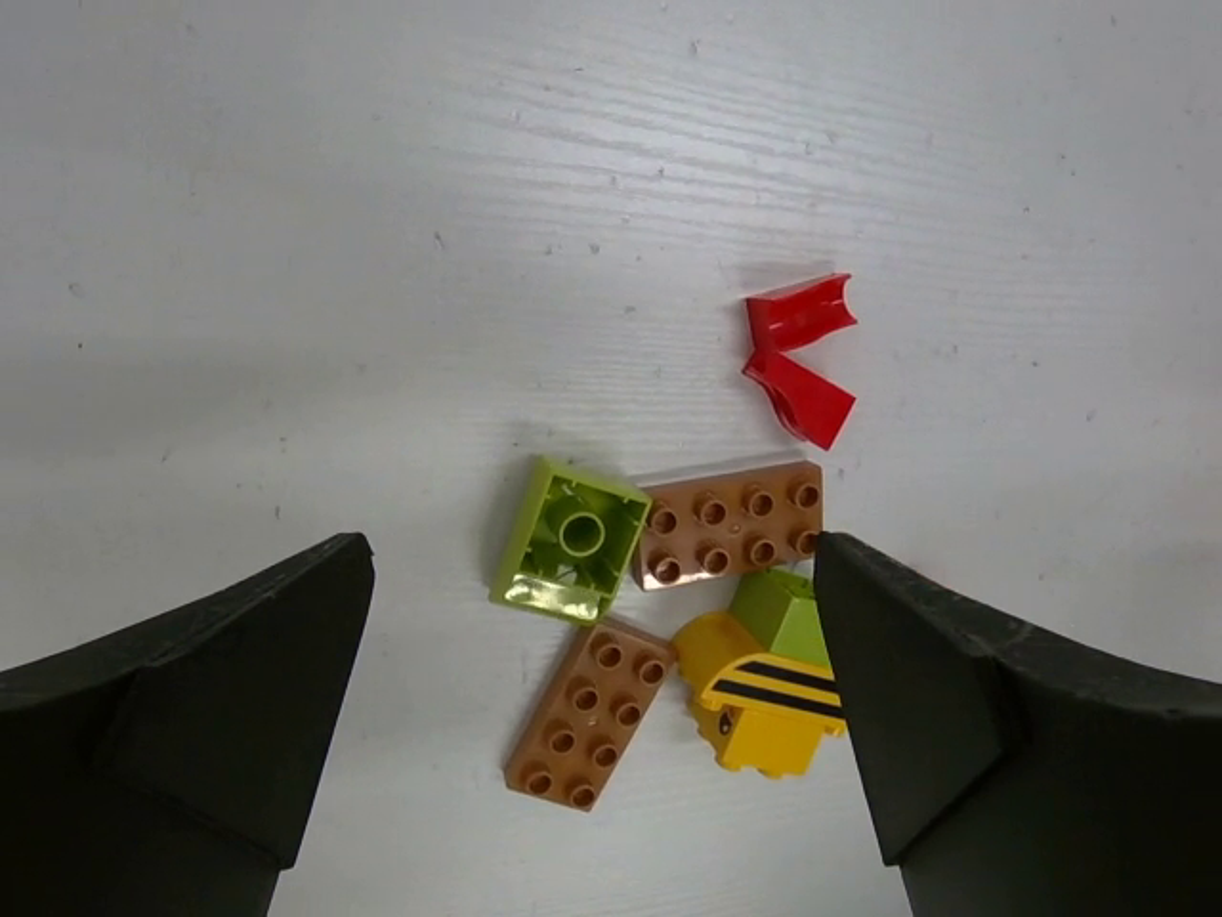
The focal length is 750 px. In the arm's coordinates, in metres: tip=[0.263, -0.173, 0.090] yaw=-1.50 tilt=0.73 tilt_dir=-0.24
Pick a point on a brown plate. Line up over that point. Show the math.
Brown plate: at (730, 522)
Going straight down, the gripper lands at: (538, 486)
Gap right in the picture ≈ 0.062 m
Gap up in the picture ≈ -0.017 m
Picture right, in the arm's axes = (cos(yaw), sin(yaw)) = (cos(-1.50), sin(-1.50)) = (0.071, -0.997)
Picture up, in the arm's axes = (-sin(yaw), cos(yaw)) = (0.997, 0.071)
Move = gap right · picture right + gap up · picture up = 0.062 · (0.071, -0.997) + (-0.017) · (0.997, 0.071) = (-0.013, -0.063) m
New position = tip + move = (0.263, -0.173) + (-0.013, -0.063) = (0.250, -0.236) m
Length of the move = √((-0.013)² + (-0.063)²) = 0.064 m
Already lined up (within 0.02 m)? 0.064 ≥ 0.02, so no
